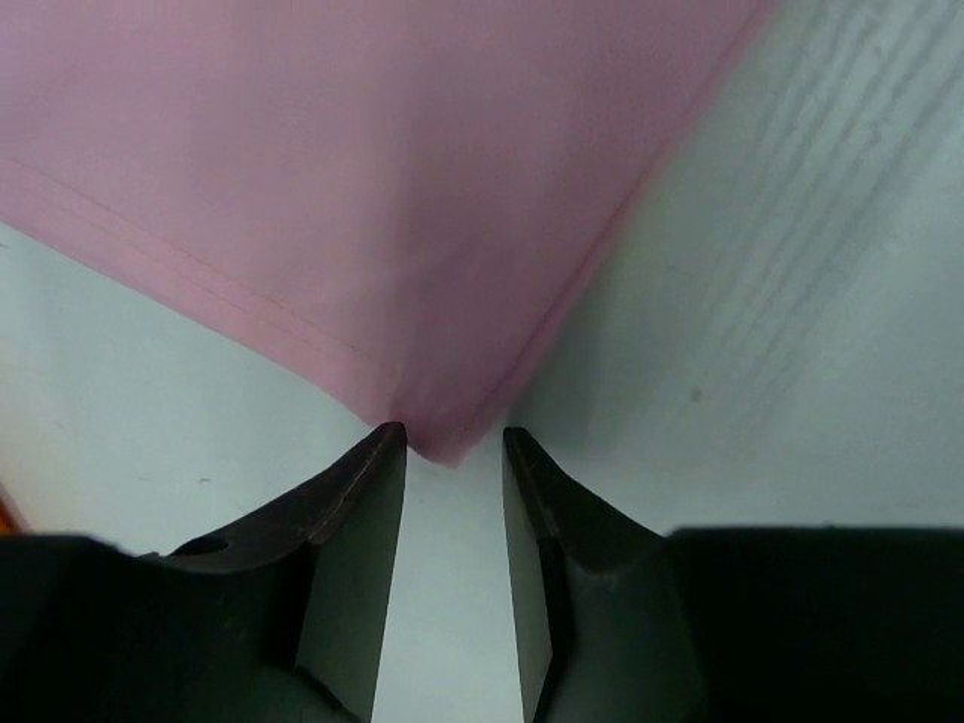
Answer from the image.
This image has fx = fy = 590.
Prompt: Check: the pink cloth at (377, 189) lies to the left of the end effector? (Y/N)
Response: Y

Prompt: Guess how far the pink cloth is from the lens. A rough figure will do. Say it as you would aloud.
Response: Twelve centimetres

